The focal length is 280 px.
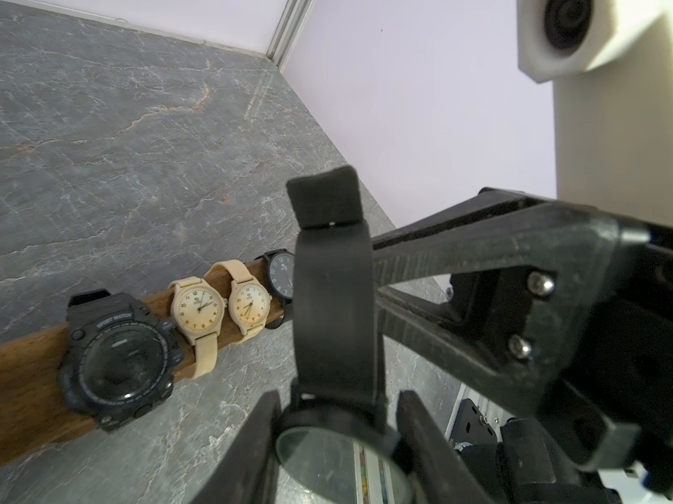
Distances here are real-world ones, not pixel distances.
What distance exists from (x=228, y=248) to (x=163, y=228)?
6.8 centimetres

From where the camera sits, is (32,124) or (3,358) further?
(32,124)

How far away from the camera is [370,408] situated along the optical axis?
2.97 inches

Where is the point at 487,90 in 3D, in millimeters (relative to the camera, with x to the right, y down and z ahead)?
(249, -250, 470)

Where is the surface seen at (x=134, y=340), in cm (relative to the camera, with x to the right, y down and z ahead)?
(-10.9, 4.5, 15.1)

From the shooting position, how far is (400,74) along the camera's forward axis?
0.534 meters

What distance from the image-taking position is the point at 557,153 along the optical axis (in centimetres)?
9.7

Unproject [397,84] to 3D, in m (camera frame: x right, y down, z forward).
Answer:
(0.117, -0.301, 0.541)

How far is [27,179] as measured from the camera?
0.797ft

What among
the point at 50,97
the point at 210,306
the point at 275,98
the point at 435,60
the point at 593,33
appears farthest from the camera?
the point at 275,98

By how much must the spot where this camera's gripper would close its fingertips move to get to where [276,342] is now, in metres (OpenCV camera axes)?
(-0.063, 0.042, 0.210)

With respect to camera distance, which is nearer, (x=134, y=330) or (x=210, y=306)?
(x=134, y=330)

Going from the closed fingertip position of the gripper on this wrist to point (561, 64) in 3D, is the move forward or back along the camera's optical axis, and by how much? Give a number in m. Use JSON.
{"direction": "back", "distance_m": 0.020}

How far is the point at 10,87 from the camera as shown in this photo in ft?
0.894

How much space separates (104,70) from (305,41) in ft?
1.370

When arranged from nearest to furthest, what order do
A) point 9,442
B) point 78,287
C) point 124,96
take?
point 9,442 → point 78,287 → point 124,96

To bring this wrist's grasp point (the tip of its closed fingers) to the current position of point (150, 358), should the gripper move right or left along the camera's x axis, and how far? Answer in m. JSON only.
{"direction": "left", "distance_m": 0.101}

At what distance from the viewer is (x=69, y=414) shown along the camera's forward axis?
0.138 metres

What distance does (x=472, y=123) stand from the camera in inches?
19.40

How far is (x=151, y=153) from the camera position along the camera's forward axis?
12.96 inches

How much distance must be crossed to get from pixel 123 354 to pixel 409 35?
0.602m

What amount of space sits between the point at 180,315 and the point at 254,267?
0.066 meters

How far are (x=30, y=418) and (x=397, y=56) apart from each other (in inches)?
24.82

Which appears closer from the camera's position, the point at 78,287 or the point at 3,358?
the point at 3,358

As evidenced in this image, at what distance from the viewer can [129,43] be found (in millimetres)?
398

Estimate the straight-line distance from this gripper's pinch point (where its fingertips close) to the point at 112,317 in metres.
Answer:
0.127

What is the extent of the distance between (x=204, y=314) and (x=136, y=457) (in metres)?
0.111
